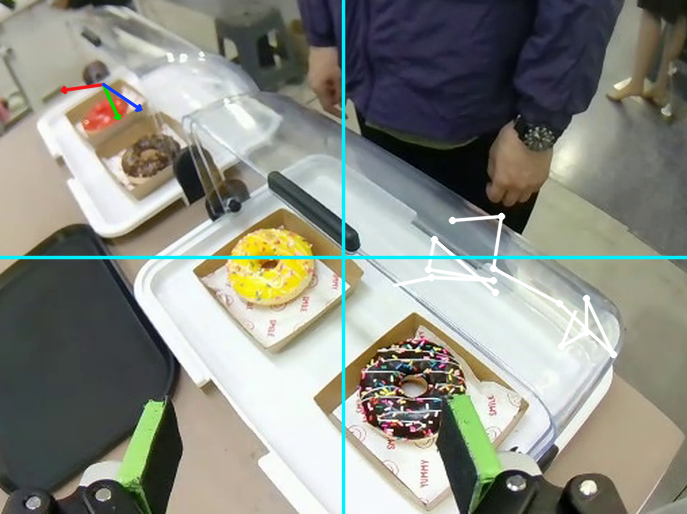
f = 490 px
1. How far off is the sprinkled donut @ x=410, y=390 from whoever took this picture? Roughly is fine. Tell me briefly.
Depth: 42 cm.
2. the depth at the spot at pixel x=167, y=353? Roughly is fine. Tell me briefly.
Estimated at 50 cm.
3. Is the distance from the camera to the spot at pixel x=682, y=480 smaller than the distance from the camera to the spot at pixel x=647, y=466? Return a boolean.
false
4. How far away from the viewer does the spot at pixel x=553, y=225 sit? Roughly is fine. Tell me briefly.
Looks like 163 cm.
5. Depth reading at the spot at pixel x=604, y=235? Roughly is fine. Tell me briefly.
Close to 157 cm.
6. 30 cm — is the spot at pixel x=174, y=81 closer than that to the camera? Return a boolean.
false
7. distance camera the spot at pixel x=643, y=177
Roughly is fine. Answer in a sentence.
The depth is 174 cm.
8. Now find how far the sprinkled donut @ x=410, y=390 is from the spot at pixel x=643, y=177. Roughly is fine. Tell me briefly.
Roughly 183 cm.
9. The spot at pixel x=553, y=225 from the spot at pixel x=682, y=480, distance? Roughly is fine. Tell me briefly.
97 cm
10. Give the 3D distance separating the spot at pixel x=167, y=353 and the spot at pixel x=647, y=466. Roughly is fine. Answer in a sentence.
I'd say 50 cm.
